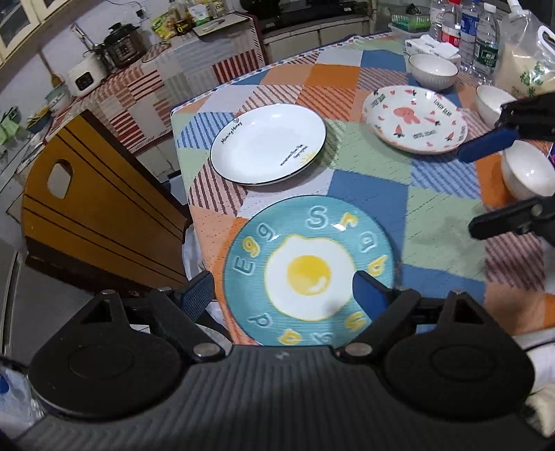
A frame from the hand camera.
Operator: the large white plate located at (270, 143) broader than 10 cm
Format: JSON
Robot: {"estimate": true}
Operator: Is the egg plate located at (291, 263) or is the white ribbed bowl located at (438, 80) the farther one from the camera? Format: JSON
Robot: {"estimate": "white ribbed bowl"}
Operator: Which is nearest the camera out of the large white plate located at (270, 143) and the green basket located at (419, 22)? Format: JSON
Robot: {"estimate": "large white plate"}
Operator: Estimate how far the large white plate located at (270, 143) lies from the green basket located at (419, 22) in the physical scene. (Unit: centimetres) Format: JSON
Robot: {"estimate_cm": 61.3}
